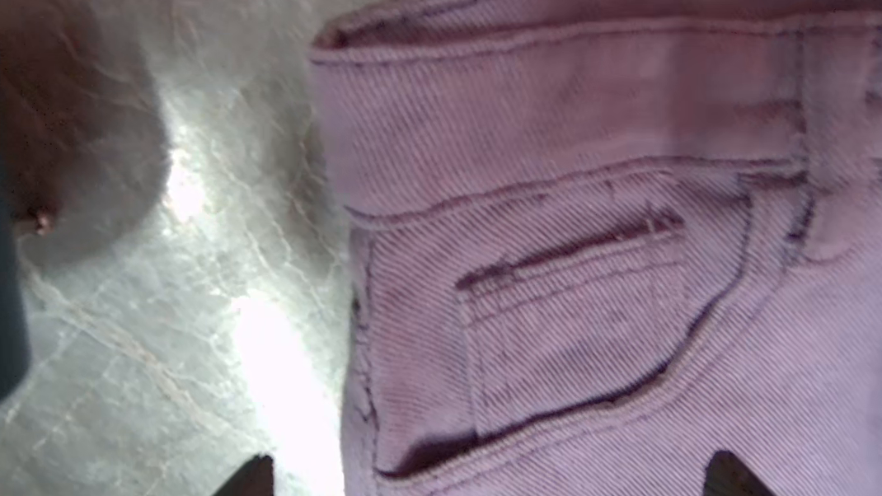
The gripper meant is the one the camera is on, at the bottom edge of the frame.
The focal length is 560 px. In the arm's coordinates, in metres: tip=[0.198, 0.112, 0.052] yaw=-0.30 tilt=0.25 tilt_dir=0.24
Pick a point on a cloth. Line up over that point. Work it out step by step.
Cloth: at (817, 181)
Spot straight below the gripper: (451, 352)
Gap right in the picture ≈ 0.082 m
Gap up in the picture ≈ 0.035 m
Picture right, in the arm's axes = (cos(yaw), sin(yaw)) = (cos(-0.30), sin(-0.30)) = (0.955, -0.296)
Picture up, in the arm's axes = (-sin(yaw), cos(yaw)) = (0.296, 0.955)
Move = gap right × picture right + gap up × picture up = 0.082 × (0.955, -0.296) + 0.035 × (0.296, 0.955) = (0.089, 0.009) m
Target = tip + move = (0.198, 0.112) + (0.089, 0.009) = (0.287, 0.121) m
Distance to move = √(0.089² + 0.009²) = 0.089 m
Lined up before moving (within 0.02 m)? 0.089 ≥ 0.02, so no
